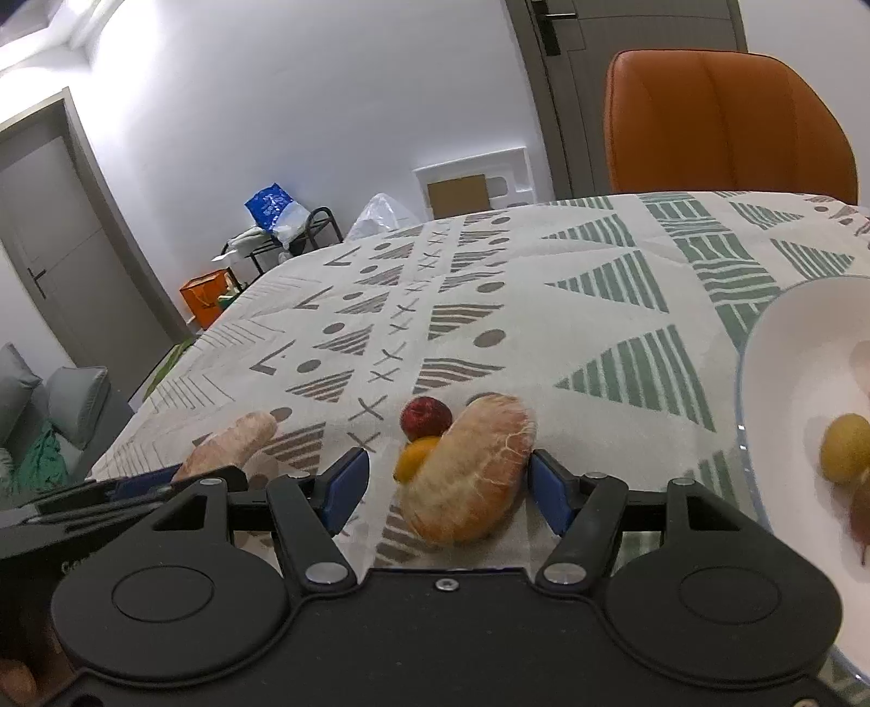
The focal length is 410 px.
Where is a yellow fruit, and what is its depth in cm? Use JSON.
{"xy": [412, 457], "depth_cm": 16.6}
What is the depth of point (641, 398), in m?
0.171
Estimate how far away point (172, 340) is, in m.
2.334
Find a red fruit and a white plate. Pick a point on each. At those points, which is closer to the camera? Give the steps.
Red fruit: pixel (424, 416), depth ≈ 18.5 cm
White plate: pixel (783, 433), depth ≈ 11.4 cm
Depths: 11.4 < 18.5
Closer to the camera: white plate
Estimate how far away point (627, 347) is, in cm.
19.7
